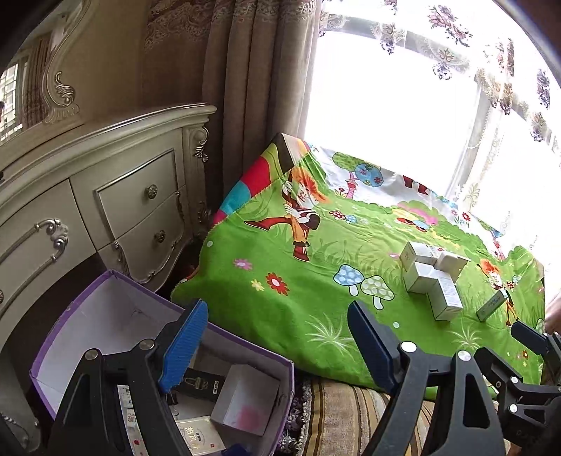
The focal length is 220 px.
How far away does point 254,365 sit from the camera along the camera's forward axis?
9.64 inches

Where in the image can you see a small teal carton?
[492,306]

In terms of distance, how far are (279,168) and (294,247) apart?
0.577 ft

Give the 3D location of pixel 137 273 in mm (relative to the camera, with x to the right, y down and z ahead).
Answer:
(-299, 67, 393)

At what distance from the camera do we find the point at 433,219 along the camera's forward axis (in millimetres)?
528

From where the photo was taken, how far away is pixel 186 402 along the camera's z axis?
22.5cm

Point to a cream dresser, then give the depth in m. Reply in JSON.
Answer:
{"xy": [105, 203], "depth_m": 0.276}

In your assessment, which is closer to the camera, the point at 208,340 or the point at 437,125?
the point at 208,340

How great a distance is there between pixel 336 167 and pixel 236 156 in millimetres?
304

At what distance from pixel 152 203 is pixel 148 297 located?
0.730ft

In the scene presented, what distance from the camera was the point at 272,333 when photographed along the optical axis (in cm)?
22.7

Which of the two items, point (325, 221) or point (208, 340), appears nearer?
point (208, 340)

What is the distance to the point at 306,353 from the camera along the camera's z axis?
21.3cm

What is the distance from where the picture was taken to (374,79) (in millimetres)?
474

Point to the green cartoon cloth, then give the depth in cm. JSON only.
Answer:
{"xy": [298, 309], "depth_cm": 25.6}

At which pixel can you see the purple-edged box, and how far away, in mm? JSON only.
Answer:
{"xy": [105, 316], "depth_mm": 257}

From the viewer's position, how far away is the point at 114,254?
1.074 ft

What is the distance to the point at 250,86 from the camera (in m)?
0.408

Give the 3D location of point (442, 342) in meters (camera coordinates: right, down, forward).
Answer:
(0.250, 0.150, 0.228)

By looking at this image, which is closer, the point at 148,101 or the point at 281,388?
the point at 281,388

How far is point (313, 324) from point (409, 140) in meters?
0.665
